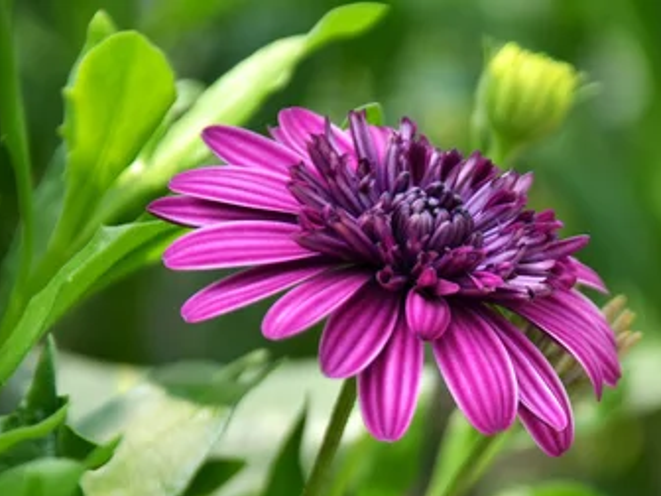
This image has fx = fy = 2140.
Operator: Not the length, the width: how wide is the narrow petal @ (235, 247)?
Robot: 0.5 centimetres
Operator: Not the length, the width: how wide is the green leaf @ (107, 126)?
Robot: 1.1 centimetres
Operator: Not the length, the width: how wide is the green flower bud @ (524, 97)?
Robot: 1.4 centimetres
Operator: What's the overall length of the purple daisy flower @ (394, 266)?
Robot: 5.7 centimetres
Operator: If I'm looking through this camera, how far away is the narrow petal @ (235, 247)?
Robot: 24.8 centimetres
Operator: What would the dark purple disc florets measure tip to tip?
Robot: 3.6 centimetres
